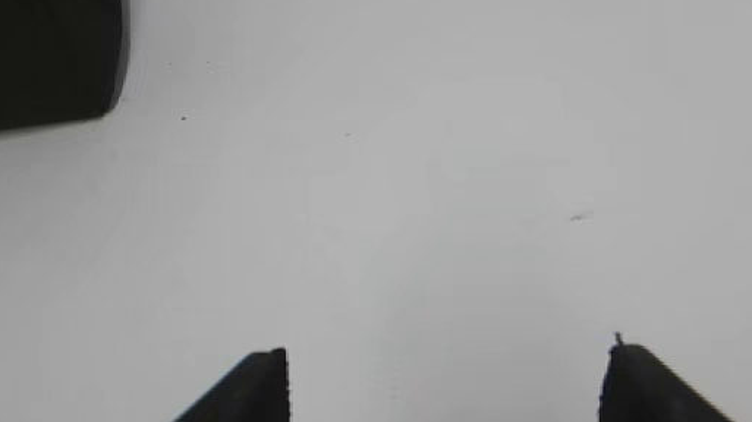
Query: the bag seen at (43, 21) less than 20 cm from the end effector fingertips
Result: no
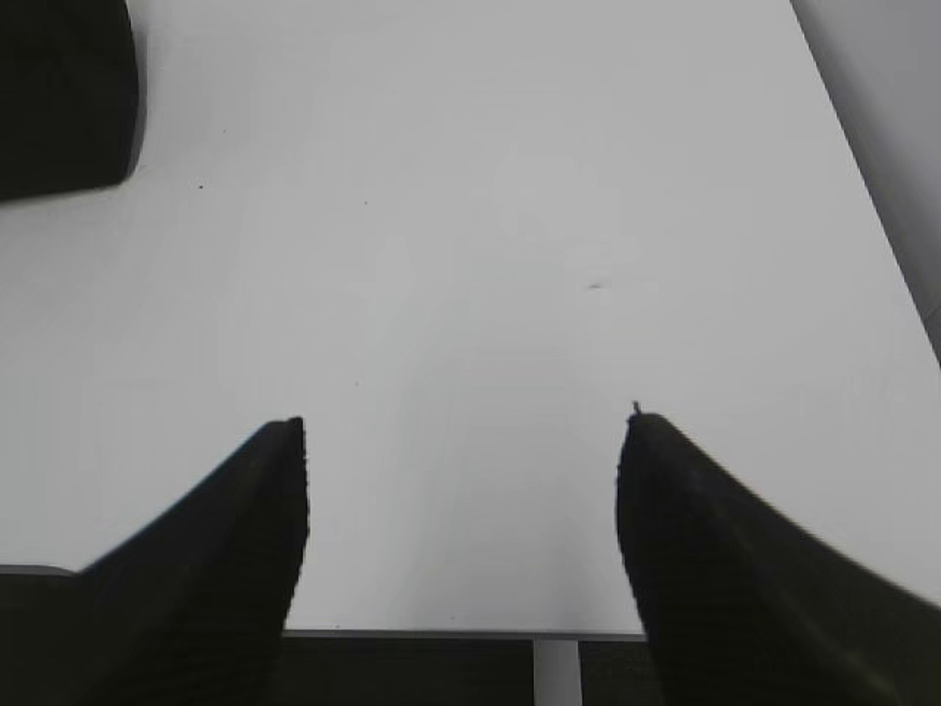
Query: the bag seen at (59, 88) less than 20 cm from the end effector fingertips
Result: no
